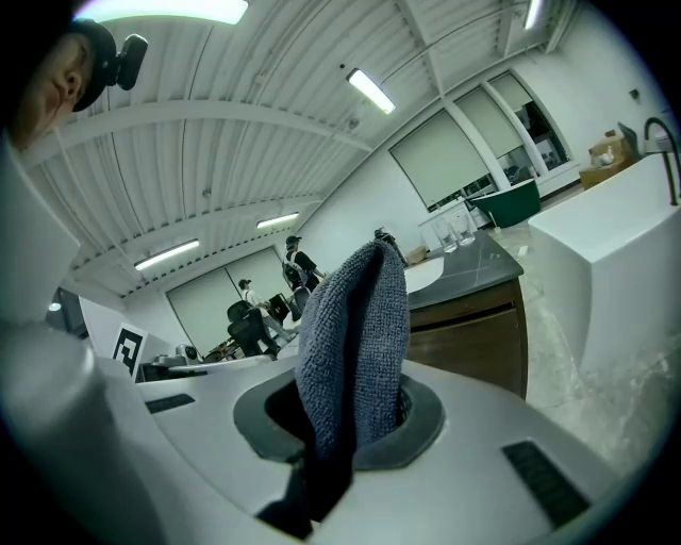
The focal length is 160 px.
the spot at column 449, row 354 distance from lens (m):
0.38
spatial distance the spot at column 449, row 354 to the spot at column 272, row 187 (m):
3.59
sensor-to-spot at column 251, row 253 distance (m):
4.64
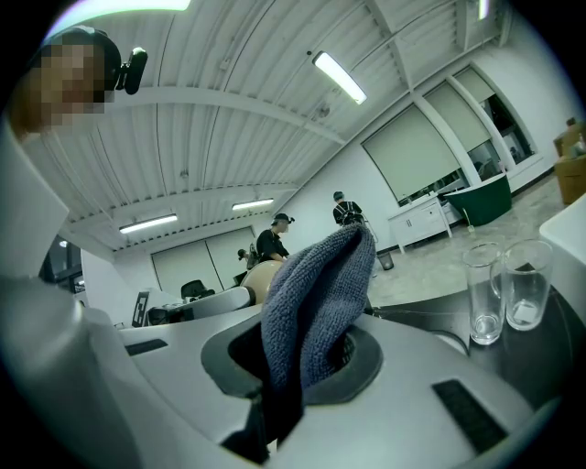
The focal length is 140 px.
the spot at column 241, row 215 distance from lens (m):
4.77
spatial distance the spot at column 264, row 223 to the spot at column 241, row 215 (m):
0.96
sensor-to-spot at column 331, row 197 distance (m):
3.66
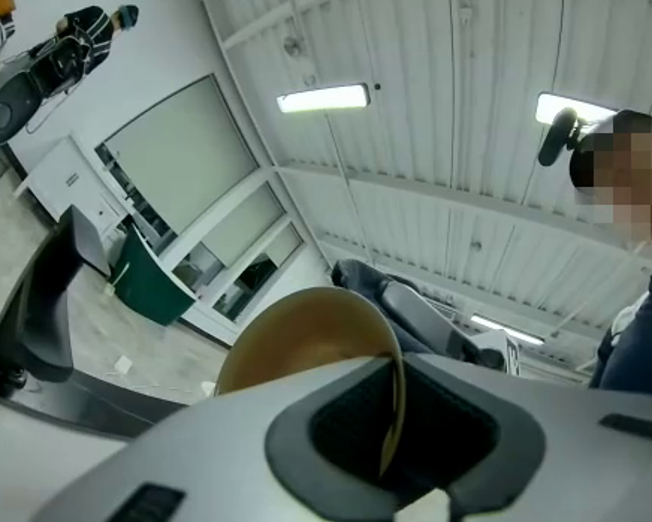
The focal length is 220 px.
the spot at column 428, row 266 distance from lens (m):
3.32
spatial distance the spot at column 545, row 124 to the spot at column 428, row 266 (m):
2.62
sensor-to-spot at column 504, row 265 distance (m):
2.21
